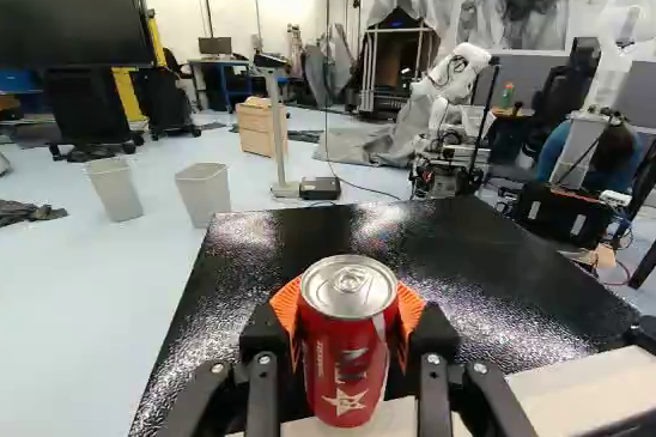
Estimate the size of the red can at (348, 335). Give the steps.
Real size ~ 11.2 cm
Edges: (348, 255), (348, 426)
Apparent size = 426 - 255 = 171 px
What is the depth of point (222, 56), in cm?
572.8
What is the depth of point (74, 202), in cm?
223.9
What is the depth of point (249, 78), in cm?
615.8
